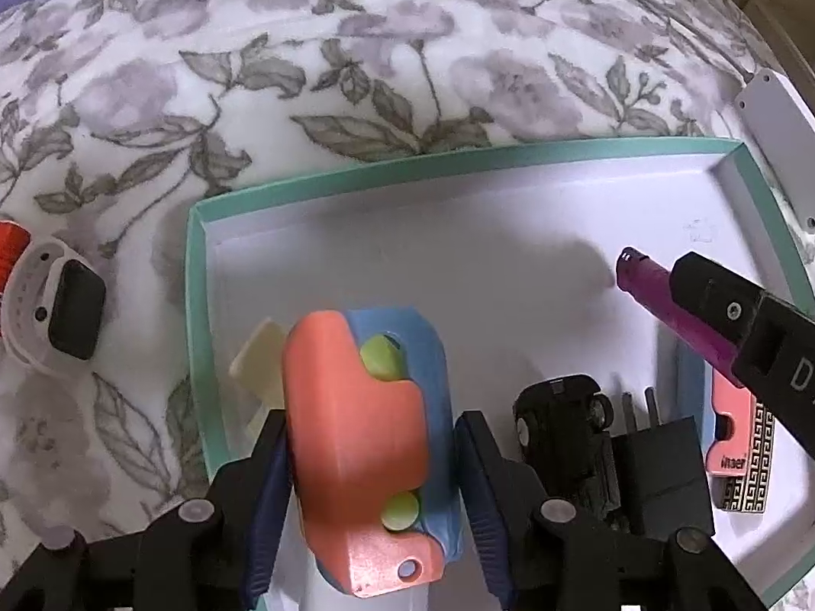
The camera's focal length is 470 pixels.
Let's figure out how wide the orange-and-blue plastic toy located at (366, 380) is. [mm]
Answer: 38mm
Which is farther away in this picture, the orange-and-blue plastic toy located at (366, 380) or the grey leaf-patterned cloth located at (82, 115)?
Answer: the grey leaf-patterned cloth
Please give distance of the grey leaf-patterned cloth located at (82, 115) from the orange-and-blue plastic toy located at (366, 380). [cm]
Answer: 21.3cm
